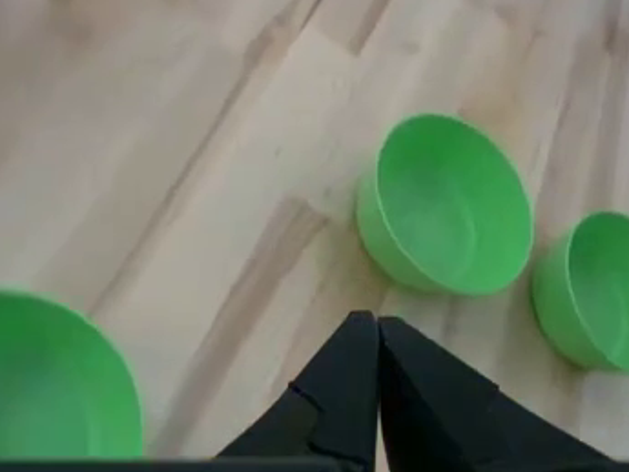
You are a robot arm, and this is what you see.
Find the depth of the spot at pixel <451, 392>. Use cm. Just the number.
7
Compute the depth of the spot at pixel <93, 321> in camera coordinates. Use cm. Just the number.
28
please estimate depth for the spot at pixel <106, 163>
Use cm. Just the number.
30
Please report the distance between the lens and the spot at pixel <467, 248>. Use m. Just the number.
0.39
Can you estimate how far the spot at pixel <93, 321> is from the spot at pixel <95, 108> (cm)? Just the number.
11
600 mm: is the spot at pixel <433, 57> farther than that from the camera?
no
